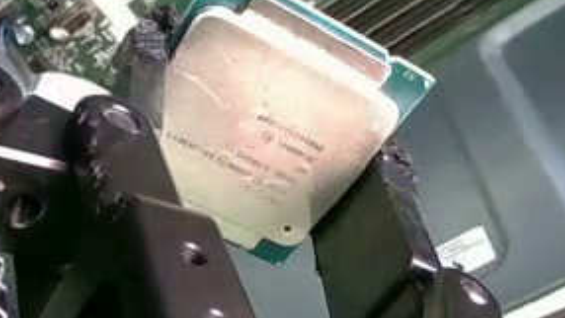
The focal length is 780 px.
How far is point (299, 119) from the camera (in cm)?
14.4
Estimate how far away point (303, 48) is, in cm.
14.0
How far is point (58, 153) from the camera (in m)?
0.111
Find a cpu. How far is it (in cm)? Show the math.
Pixel: (279, 139)
Edge pixels: (167, 62), (359, 175)
Apparent size = √((359 - 167)² + (175 - 62)²) = 223 px
Real size ≈ 4.3 cm
Depth = focal length · real size / apparent size = 780 · 4.3 / 223 = 15.0 cm
